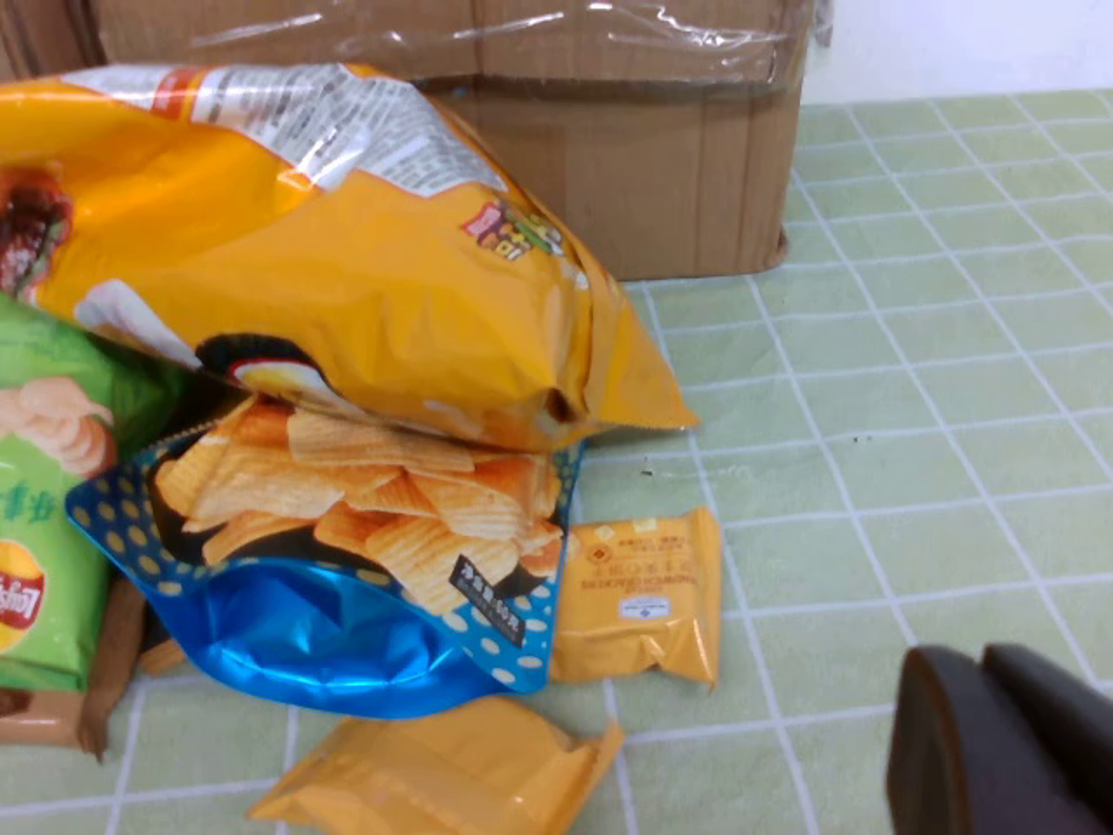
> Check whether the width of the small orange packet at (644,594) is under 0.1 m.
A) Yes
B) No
A)
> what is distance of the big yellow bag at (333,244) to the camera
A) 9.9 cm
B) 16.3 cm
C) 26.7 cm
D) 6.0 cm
C)
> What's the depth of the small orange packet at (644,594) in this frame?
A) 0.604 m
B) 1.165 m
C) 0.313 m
C)
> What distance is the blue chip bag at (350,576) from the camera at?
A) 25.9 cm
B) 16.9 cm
A)
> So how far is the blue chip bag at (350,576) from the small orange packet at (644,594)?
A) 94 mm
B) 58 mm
A)
